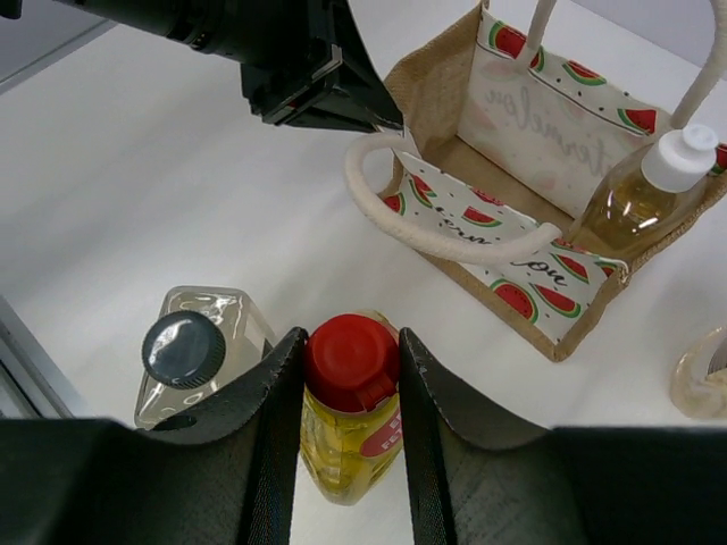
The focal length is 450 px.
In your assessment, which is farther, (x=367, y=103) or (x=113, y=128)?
(x=113, y=128)

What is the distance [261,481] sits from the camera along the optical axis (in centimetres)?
7.7

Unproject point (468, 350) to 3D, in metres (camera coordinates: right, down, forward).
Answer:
(0.089, 0.063, 0.378)

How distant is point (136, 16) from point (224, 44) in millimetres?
42

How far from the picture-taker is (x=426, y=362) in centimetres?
11.3

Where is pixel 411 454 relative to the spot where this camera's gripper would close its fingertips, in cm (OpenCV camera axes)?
(1.6, 2.4, -3.9)

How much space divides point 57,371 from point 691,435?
44.9 centimetres

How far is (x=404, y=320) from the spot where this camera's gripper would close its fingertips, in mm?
245

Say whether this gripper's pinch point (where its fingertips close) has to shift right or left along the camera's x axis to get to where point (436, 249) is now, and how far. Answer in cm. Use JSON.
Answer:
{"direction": "right", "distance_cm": 3.6}

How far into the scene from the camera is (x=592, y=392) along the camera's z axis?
14.30 inches

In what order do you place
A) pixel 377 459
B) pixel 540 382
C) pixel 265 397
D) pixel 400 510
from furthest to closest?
pixel 540 382, pixel 400 510, pixel 377 459, pixel 265 397

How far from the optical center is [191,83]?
1.663ft

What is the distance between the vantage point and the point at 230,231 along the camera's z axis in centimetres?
42.8

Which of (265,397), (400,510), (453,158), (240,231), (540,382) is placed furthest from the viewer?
(453,158)

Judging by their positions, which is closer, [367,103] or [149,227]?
[367,103]

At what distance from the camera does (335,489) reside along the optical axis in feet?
0.54

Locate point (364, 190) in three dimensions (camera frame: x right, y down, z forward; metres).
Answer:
(0.000, -0.039, 0.204)

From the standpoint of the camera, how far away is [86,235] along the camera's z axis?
0.43 metres

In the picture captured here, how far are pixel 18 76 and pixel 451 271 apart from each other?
55.4cm

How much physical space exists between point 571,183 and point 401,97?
0.567ft

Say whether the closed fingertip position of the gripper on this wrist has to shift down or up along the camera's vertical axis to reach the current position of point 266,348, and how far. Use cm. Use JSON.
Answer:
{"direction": "down", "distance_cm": 2.4}

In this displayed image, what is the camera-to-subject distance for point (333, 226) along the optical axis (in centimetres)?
42.8

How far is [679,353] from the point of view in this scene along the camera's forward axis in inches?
14.80

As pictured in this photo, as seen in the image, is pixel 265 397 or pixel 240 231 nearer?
pixel 265 397

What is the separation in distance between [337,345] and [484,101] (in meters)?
0.34

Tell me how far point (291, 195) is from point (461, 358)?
0.739 feet

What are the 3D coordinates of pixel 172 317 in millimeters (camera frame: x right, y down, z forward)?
(-90, 19, 208)
